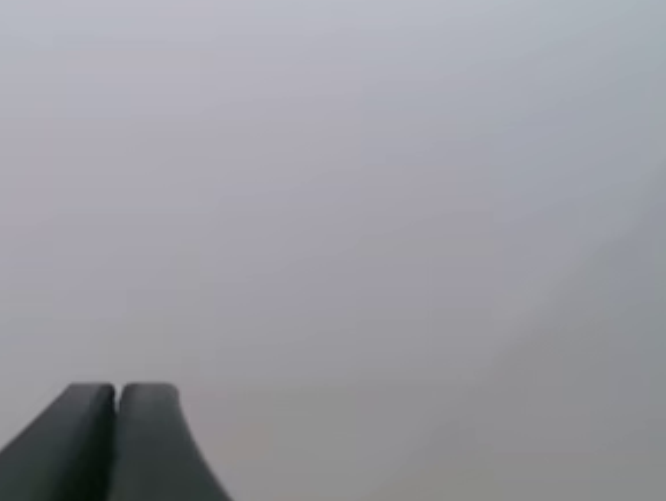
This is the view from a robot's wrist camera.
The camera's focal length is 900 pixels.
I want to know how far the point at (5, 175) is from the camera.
The depth is 51.5 centimetres.
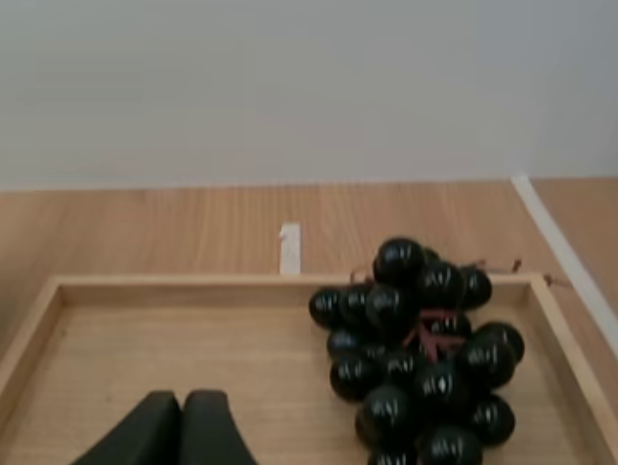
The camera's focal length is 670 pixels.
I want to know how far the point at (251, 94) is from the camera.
The depth is 46.3 centimetres.
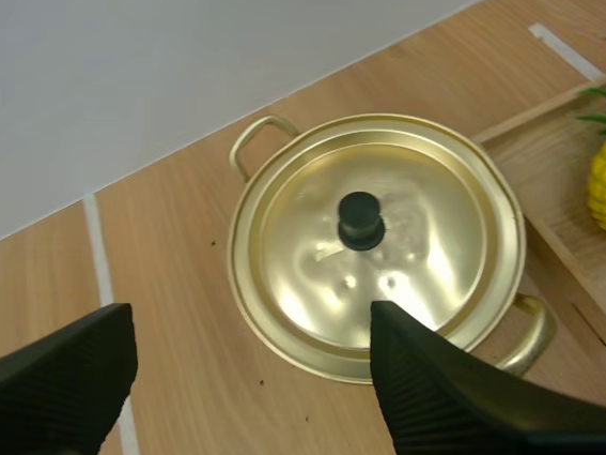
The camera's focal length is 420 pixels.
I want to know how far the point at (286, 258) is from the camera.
The depth is 25.4 centimetres.
